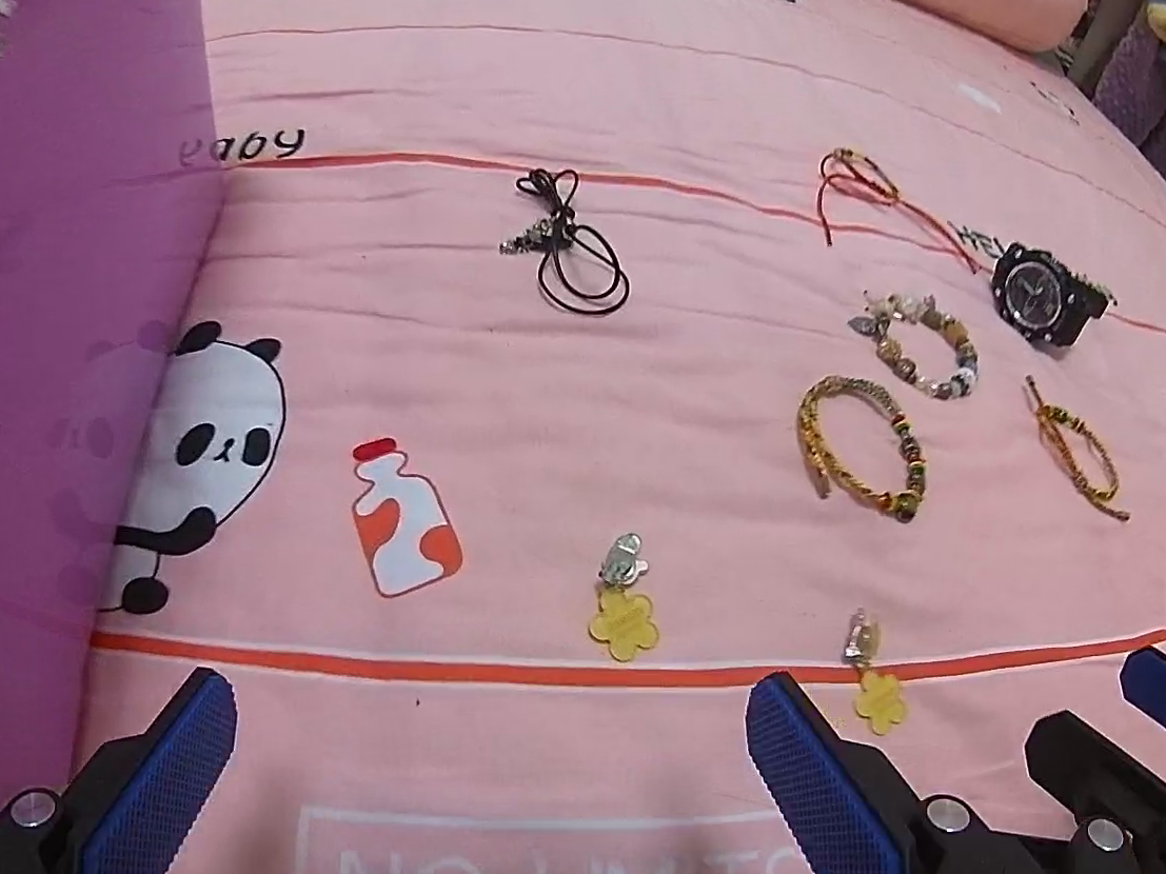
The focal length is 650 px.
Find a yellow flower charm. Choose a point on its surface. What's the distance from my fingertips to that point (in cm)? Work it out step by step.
Where the fingertips would meet: pixel (492, 662), depth ≈ 13.1 cm
Yellow flower charm: pixel (624, 624), depth ≈ 17.9 cm
Forward = object depth − fingertip depth = 17.9 − 13.1 = 4.8 cm
Right of the fingertips ≈ 3.8 cm
Down from the fingertips ≈ 0.3 cm
Total distance = √(forward² + right² + down²) = √(4.8² + 3.8² + 0.3²) = 6.1 cm
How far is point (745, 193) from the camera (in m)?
0.300
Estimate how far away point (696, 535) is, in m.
0.194
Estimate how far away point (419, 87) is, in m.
0.341
